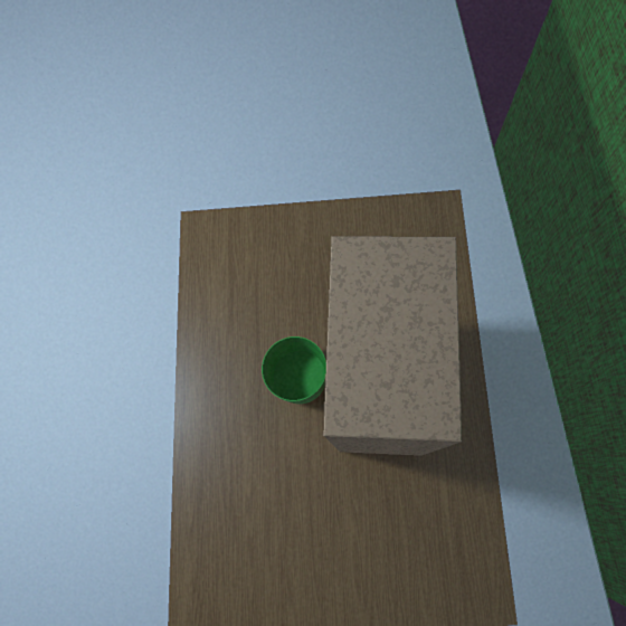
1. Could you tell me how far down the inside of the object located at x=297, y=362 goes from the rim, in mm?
49 mm
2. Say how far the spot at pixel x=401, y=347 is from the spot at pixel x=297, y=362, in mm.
263 mm
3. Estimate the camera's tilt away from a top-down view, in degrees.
17°
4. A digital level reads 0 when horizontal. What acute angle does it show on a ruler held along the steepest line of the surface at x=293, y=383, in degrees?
0°
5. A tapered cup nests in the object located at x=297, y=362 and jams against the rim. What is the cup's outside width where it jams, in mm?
64 mm
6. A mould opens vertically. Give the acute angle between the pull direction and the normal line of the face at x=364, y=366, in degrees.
0°
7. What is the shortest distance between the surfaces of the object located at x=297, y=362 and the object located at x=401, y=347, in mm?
13 mm
